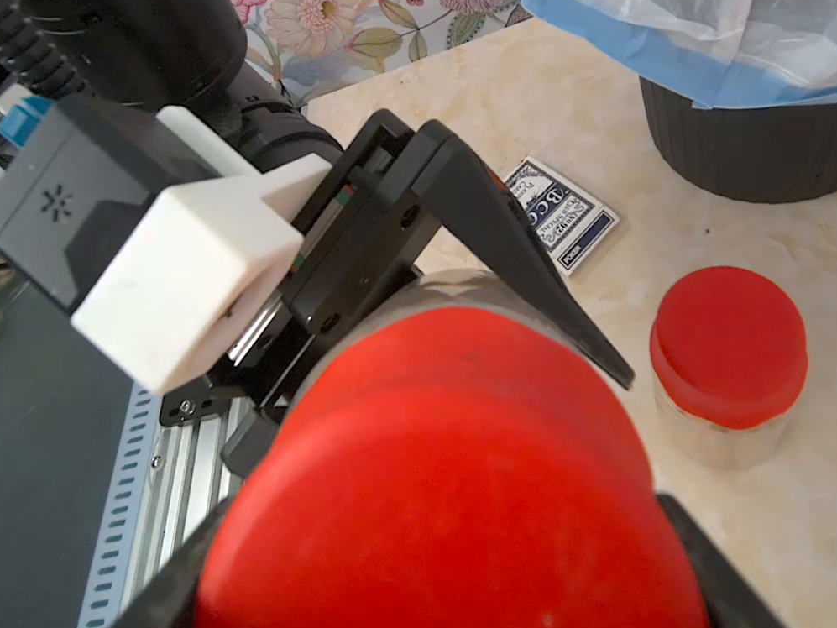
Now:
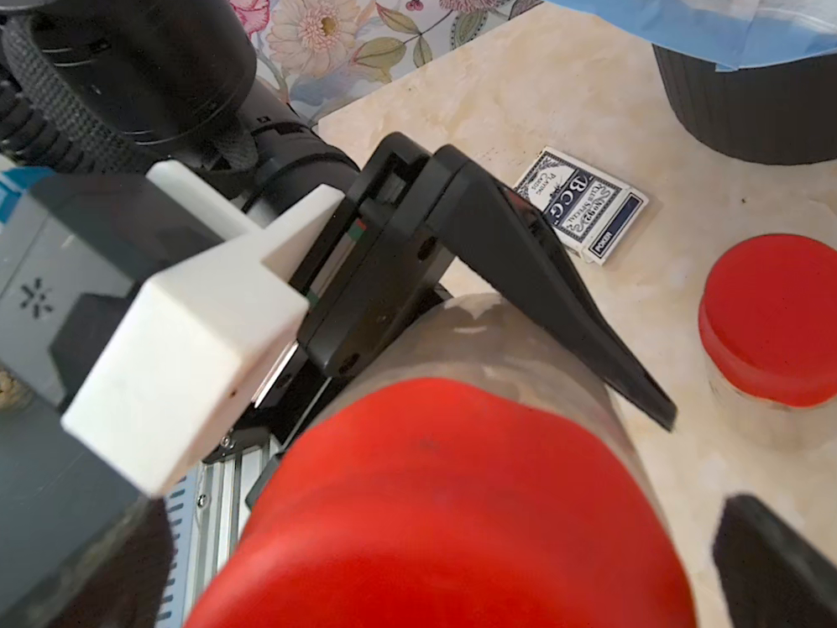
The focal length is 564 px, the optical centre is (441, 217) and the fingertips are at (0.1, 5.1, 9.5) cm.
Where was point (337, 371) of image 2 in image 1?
[318, 331]
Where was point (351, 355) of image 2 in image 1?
[332, 315]
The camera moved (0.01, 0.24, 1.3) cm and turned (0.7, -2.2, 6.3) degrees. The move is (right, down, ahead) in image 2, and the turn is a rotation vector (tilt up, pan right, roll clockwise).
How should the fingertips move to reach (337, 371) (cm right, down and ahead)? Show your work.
In image 1: (318, 331)
Lens distortion: small, but non-square pixels can throw off triangulation
Depth by eye ≈ 15.8 cm
Right of the camera ≈ -2.9 cm
Down from the camera ≈ 4.0 cm
From the fingertips = (right, down, depth) - fingertips = (-2.9, 4.0, 15.8) - (0.1, 5.1, 9.5) = (-3.0, -1.1, 6.3) cm
Between the fingers? no
